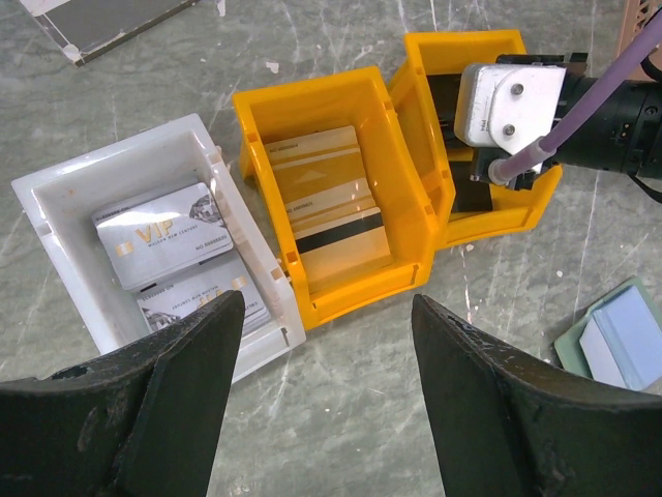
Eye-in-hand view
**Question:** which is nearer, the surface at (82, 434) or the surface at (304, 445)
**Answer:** The surface at (82, 434).

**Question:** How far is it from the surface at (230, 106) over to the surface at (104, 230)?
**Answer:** 15.4 centimeters.

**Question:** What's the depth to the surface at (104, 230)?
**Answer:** 29.7 centimeters.

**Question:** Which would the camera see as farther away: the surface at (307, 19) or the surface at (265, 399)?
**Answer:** The surface at (307, 19).

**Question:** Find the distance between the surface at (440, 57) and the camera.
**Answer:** 35.8 centimeters.

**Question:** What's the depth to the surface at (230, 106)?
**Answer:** 36.4 centimeters.

